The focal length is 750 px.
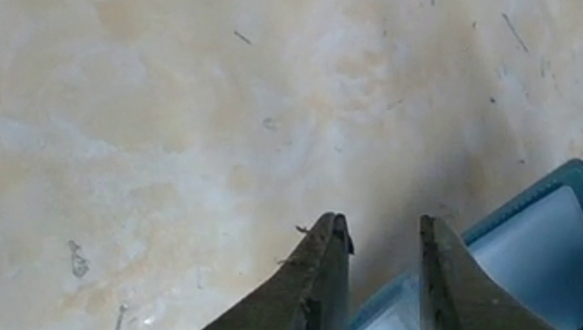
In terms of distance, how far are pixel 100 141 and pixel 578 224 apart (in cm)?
16.9

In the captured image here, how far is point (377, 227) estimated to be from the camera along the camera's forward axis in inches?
11.41

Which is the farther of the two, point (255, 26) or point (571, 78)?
point (571, 78)

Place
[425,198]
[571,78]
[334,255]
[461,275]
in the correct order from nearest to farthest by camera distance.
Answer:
[461,275], [334,255], [425,198], [571,78]

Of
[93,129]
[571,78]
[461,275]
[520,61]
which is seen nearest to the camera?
[461,275]

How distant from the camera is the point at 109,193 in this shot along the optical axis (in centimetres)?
23.0

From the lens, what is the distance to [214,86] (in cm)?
25.2

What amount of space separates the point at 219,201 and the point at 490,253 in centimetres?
9.4

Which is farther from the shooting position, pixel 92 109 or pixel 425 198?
pixel 425 198

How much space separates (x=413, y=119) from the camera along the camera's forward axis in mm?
304

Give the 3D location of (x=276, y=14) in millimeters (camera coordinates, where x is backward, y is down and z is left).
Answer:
(-267, -54, 5)

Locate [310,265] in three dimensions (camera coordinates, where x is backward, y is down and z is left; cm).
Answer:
(-11.7, 1.6, -0.3)

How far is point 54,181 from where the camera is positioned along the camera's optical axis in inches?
8.69

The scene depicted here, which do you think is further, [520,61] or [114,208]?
[520,61]

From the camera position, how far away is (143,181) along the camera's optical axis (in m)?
0.236

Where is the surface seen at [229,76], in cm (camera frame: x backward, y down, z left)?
(-25.5, -3.0, 2.0)

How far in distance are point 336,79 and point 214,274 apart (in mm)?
86

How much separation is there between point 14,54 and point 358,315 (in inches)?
5.44

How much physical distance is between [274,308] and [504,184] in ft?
0.849

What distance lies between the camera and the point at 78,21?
0.743ft

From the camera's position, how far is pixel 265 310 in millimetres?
97

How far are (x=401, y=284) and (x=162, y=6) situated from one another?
12.9cm

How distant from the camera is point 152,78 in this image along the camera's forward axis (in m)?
0.239
